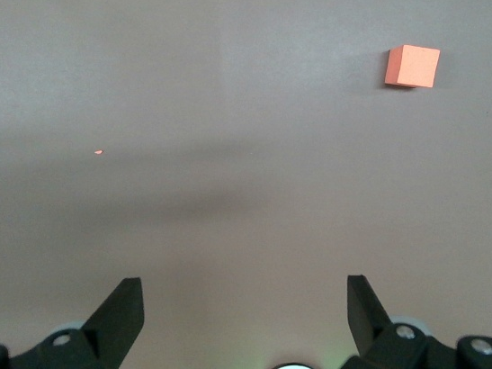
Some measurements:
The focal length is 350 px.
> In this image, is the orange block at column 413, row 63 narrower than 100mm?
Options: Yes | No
Yes
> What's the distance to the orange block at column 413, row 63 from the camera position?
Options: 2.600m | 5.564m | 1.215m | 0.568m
0.568m
